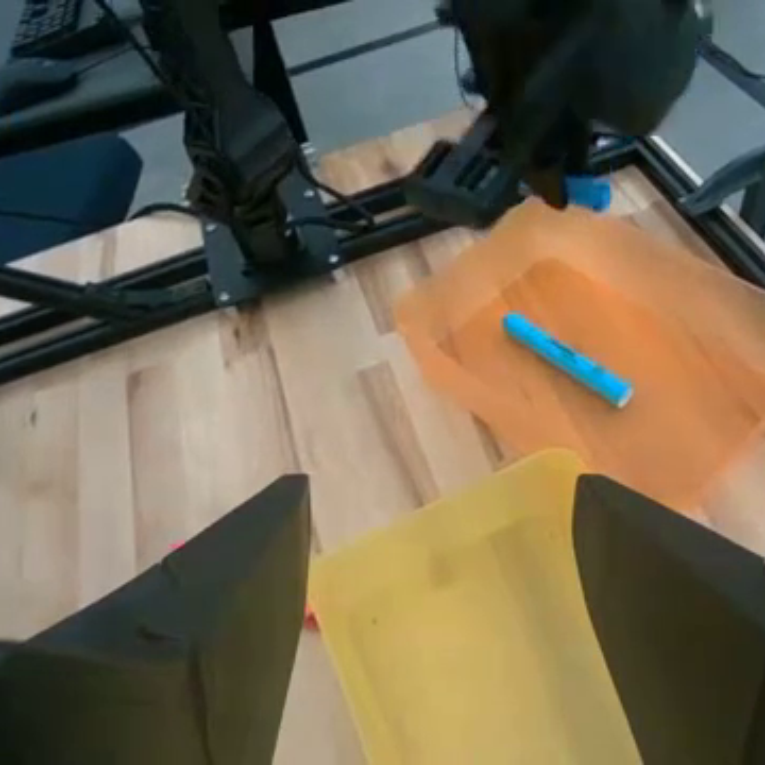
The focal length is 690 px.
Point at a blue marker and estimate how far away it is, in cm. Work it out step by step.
Location: (574, 364)
Edges: (504, 321), (629, 398)
Apparent span = √((629 - 504)² + (398 - 321)²) = 147 px
Actual span ≈ 11.8 cm
Distance from the camera = focal length × actual span / apparent span = 690 × 11.8 / 147 = 55.4 cm
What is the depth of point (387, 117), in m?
2.292
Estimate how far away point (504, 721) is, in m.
0.404
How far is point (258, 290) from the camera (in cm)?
63.5
